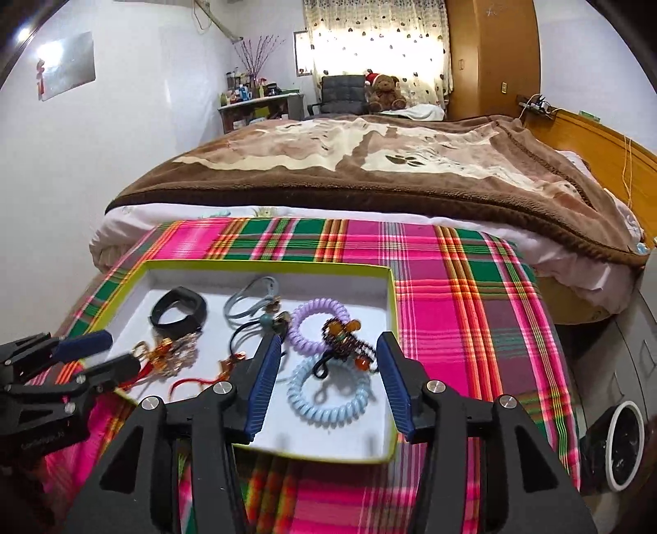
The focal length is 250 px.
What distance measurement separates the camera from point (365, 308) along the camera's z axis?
21.6 cm

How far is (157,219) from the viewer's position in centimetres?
50.2

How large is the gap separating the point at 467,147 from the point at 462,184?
2.079ft

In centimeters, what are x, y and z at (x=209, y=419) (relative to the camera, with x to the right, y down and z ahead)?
(-3.5, 4.2, 6.0)

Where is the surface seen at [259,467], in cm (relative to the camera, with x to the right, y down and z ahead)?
(-4.3, 12.2, 12.3)

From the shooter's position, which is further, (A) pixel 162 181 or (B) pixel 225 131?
(B) pixel 225 131

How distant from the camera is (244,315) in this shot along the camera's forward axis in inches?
8.07

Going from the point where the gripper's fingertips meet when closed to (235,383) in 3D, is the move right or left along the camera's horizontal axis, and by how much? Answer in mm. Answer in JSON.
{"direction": "left", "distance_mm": 34}

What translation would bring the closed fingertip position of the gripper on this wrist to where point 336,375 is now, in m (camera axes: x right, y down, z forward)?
(0.005, 0.035, 0.042)

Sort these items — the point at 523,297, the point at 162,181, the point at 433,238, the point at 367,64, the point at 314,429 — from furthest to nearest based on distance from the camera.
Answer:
the point at 367,64, the point at 162,181, the point at 433,238, the point at 523,297, the point at 314,429

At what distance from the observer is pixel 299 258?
10.89 inches

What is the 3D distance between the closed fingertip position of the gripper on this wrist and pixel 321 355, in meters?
0.05

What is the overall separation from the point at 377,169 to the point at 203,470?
0.73 metres

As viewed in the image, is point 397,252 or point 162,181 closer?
point 397,252

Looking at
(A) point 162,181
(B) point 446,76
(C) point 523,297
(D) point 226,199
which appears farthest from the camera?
(B) point 446,76

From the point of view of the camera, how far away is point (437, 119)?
1.74m

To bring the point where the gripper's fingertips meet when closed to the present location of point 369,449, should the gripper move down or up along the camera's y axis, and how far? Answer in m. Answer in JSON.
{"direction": "down", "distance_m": 0.072}

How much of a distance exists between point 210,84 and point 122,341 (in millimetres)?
2486

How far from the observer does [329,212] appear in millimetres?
443

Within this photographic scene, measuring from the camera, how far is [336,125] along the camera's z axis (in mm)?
1226

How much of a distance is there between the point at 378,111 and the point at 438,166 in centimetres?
165.7

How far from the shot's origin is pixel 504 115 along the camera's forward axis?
1187mm

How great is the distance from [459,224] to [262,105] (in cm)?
244.5

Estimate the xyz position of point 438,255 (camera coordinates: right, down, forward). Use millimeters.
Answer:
(124, -22, 261)

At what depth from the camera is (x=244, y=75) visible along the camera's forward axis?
6.270 ft

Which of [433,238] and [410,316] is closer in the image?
[410,316]

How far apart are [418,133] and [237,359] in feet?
4.42
